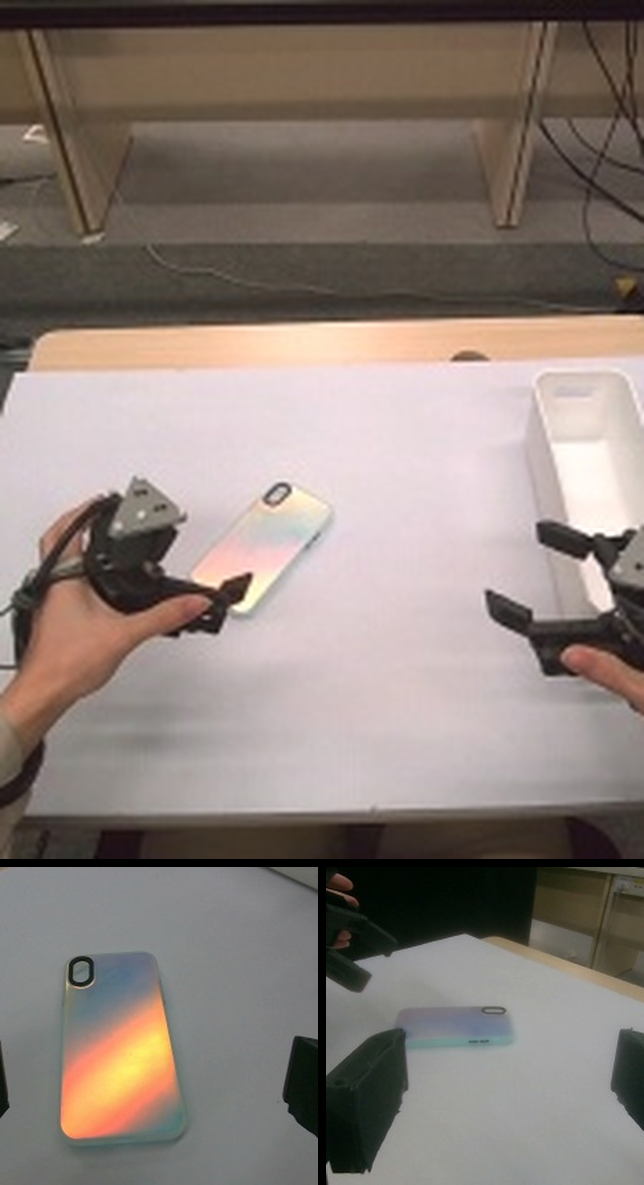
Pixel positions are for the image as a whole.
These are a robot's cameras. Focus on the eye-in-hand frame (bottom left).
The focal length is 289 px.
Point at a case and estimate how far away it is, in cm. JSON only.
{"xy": [122, 1049], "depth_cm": 19.4}
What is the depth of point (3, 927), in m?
0.270
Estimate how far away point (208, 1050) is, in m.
0.200
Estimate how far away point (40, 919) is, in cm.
27.8
